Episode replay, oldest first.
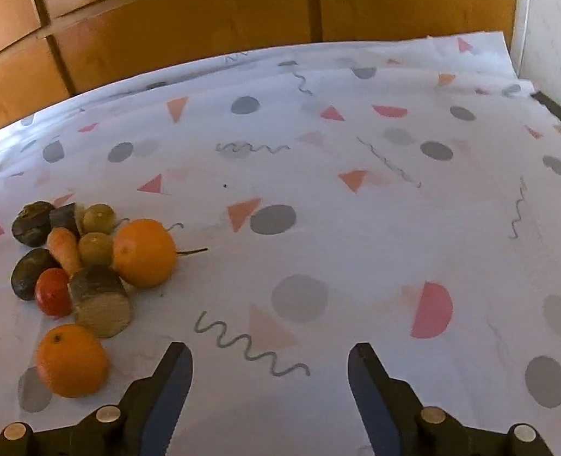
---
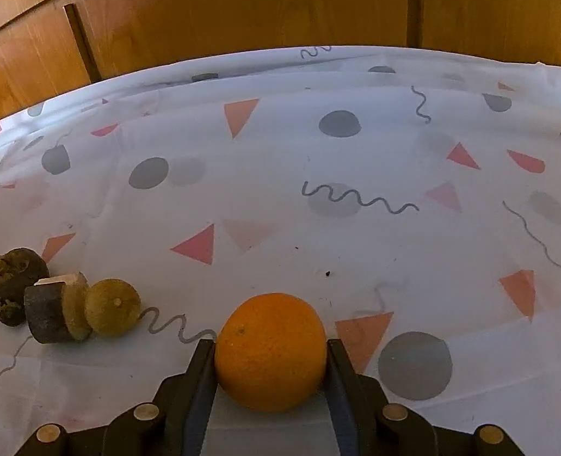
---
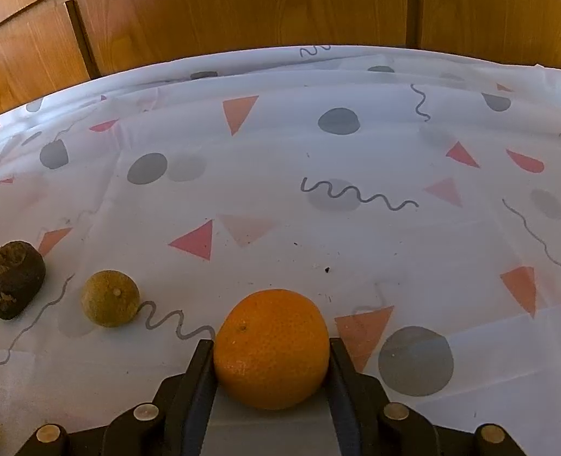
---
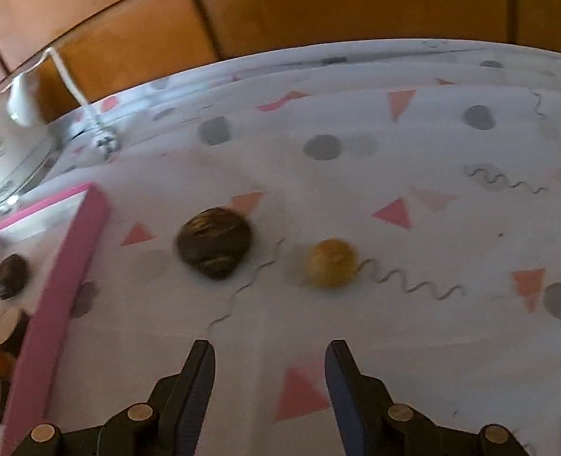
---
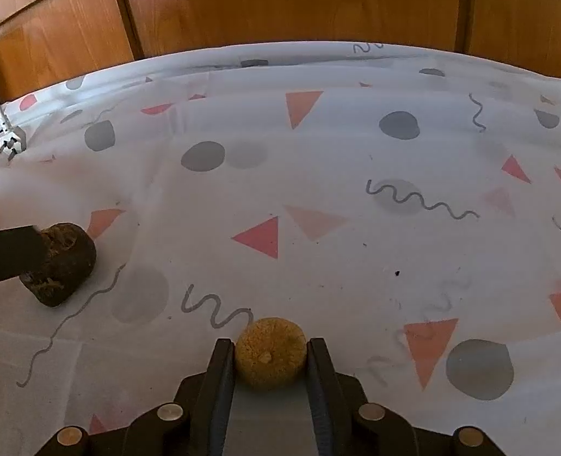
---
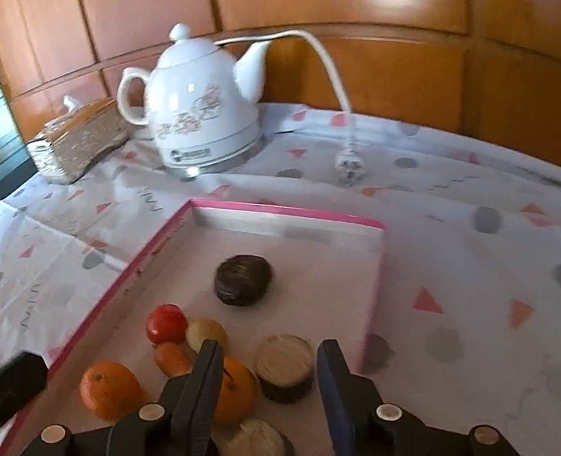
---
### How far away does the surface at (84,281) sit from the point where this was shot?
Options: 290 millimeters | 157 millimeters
290 millimeters

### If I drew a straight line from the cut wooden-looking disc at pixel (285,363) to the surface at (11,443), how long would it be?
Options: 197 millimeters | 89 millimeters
197 millimeters

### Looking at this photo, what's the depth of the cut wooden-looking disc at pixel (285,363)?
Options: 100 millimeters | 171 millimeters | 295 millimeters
171 millimeters

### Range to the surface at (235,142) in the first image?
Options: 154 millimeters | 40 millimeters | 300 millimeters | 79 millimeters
300 millimeters

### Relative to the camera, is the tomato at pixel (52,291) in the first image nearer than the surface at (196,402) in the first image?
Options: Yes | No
No

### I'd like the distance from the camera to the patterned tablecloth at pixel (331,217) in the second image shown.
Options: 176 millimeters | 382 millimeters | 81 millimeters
176 millimeters

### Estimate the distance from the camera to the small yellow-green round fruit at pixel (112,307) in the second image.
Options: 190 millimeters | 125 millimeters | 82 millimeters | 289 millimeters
125 millimeters

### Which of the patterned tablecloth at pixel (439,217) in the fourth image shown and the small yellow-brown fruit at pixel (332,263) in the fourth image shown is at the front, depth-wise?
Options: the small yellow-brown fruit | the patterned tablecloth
the small yellow-brown fruit

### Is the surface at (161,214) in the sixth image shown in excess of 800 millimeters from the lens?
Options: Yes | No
No

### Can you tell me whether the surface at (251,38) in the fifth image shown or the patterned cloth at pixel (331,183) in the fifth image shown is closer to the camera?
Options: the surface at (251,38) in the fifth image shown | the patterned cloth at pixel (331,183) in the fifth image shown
the patterned cloth at pixel (331,183) in the fifth image shown

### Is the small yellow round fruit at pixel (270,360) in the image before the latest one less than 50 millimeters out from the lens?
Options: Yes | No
No

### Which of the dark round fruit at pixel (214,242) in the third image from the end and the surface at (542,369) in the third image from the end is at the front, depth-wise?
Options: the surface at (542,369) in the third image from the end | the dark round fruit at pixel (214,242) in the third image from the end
the surface at (542,369) in the third image from the end

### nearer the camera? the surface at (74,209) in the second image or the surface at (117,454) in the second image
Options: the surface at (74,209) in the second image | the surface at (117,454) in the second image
the surface at (117,454) in the second image

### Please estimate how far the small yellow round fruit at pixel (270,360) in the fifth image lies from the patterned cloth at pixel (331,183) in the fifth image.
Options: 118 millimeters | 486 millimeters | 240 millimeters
118 millimeters

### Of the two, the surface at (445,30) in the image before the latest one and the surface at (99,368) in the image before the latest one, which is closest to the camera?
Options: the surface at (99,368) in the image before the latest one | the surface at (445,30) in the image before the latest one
the surface at (99,368) in the image before the latest one

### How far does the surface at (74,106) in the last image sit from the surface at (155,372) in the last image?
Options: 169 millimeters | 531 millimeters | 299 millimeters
531 millimeters

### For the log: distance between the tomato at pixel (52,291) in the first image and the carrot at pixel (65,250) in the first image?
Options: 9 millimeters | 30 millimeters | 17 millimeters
30 millimeters

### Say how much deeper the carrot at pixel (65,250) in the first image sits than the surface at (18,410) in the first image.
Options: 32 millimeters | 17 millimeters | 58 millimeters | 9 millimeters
58 millimeters

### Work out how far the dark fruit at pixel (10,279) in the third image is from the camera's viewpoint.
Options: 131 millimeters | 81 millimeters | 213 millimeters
131 millimeters

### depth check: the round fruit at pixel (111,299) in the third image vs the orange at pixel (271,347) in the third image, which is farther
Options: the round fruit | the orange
the round fruit

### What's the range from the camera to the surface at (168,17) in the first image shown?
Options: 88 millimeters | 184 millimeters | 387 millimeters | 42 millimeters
387 millimeters

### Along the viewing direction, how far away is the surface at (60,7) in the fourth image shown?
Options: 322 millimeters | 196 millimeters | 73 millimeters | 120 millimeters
322 millimeters

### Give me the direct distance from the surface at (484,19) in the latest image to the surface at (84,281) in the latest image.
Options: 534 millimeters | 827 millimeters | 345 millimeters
534 millimeters

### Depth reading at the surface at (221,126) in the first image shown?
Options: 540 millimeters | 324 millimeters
324 millimeters

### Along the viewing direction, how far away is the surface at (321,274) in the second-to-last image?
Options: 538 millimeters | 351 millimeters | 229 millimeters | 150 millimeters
150 millimeters

